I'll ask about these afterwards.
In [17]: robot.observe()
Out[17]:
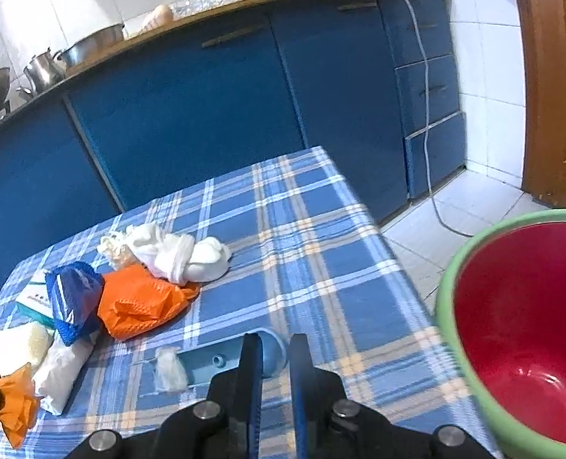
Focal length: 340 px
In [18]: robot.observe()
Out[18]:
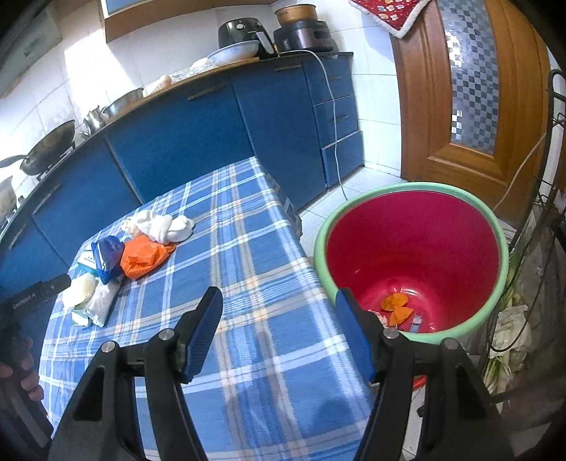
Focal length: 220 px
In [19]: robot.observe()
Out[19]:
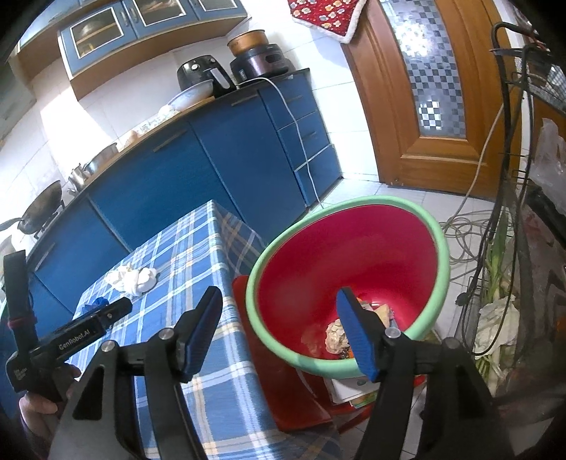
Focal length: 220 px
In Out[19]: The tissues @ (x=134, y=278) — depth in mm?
approx. 305 millimeters

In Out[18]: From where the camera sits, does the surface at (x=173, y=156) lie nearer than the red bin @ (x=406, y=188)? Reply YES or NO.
NO

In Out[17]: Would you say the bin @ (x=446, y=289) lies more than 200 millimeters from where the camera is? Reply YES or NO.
YES

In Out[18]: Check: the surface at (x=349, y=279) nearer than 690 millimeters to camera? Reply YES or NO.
YES

